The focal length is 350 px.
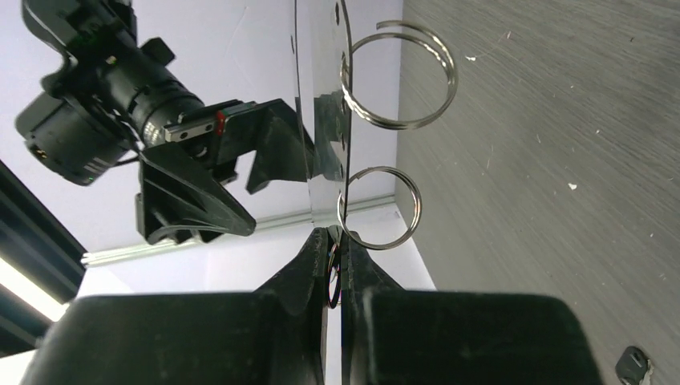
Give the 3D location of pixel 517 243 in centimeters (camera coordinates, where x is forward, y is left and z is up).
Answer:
(46.1, -23.8, -6.5)

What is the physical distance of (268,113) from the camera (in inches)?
10.63

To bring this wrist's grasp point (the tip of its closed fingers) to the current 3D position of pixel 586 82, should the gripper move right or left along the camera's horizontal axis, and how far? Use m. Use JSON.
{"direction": "right", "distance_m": 0.222}

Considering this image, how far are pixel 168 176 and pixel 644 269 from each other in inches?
14.79

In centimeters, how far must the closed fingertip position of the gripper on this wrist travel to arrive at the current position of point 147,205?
15.5

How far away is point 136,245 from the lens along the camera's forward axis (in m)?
1.017

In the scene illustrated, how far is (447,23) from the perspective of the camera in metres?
0.526

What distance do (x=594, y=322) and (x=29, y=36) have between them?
962 mm

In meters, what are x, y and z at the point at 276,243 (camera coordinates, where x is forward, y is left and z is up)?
(1.021, 0.187, -0.143)

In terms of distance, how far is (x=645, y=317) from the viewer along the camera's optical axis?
0.294 metres

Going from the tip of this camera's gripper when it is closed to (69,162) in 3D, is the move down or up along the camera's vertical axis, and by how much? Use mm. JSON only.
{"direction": "up", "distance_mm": 43}

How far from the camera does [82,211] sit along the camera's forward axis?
0.900 metres

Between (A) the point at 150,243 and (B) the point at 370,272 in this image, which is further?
(A) the point at 150,243

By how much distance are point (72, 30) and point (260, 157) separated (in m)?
0.166

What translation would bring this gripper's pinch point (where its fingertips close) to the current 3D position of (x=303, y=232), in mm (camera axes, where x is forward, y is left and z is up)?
(900, 107, -95)

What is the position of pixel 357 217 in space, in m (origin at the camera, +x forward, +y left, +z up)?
(1.080, -0.054, -0.071)

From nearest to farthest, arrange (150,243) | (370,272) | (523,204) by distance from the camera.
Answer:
(370,272) < (150,243) < (523,204)

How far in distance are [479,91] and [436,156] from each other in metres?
0.212

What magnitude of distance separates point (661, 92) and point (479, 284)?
0.420 metres

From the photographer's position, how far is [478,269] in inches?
23.24

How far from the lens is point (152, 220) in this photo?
0.246 m

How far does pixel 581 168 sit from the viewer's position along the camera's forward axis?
0.329m

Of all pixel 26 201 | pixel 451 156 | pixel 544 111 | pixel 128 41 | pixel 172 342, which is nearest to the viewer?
pixel 172 342

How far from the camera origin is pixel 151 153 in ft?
0.668

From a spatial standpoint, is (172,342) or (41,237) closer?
(172,342)

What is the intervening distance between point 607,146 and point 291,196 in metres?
0.812

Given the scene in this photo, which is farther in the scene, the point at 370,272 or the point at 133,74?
the point at 133,74
